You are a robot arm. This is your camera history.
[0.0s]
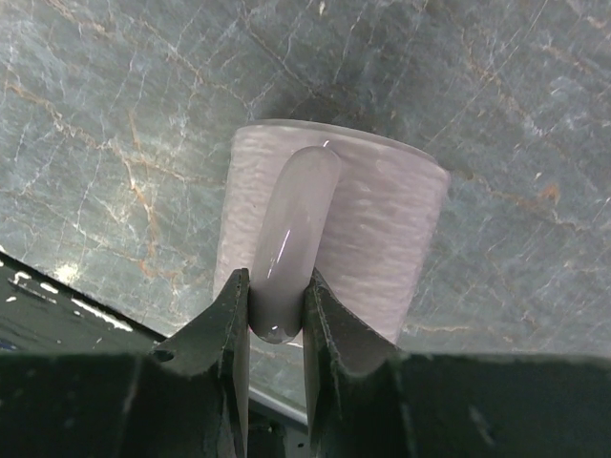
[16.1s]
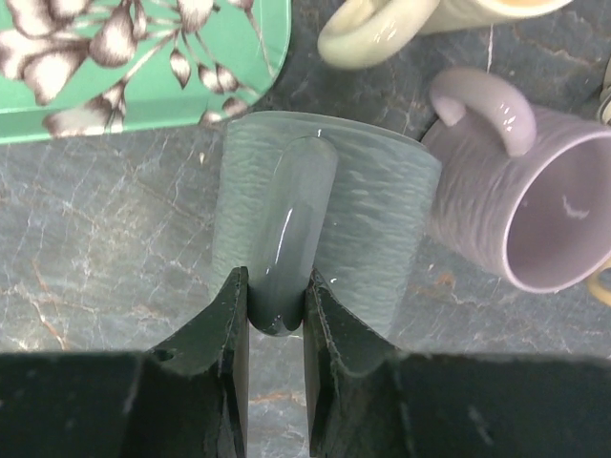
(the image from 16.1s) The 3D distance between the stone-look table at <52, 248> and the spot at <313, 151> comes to 7 inches.
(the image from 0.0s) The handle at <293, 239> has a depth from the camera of 5 inches.
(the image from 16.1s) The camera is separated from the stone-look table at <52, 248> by 9 inches.
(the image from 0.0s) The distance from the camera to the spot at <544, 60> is 10 inches.
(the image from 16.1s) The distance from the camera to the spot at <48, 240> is 9 inches.
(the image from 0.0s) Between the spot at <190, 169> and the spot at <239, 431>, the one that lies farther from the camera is the spot at <190, 169>.
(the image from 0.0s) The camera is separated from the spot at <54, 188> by 9 inches.
